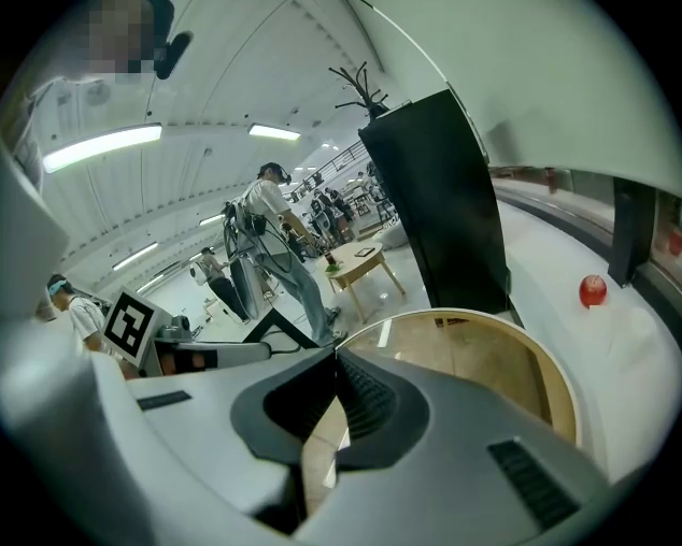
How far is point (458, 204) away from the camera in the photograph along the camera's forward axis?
1.680ft

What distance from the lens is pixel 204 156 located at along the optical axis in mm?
1830

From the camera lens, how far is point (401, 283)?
1.429 metres

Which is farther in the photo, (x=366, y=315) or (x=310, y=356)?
(x=366, y=315)

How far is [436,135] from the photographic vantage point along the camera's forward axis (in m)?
0.422

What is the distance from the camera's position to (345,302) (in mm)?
1671

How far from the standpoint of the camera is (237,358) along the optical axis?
0.484 feet

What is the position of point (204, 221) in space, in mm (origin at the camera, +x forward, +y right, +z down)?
(3382, -3511, -1327)

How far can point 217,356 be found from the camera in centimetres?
13.5

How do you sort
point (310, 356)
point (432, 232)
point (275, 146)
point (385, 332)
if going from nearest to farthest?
point (310, 356), point (385, 332), point (432, 232), point (275, 146)

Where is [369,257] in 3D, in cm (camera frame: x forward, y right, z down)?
(107.4, 19.0, -10.4)

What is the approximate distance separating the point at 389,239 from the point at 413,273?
808mm

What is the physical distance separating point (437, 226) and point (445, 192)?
5.27 inches

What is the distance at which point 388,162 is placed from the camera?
1.755 ft

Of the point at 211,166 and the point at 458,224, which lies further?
the point at 211,166

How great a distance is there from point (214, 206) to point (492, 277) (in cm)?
531.9

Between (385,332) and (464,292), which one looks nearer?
(385,332)

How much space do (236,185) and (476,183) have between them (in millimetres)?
4704

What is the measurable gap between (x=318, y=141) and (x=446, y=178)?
439.6 cm

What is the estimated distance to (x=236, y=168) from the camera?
2.735 m

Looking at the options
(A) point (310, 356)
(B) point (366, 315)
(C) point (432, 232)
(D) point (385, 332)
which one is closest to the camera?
(A) point (310, 356)

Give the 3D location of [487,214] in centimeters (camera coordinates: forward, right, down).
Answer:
(47.9, 56.0, -22.4)

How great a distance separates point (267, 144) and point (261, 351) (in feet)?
12.703
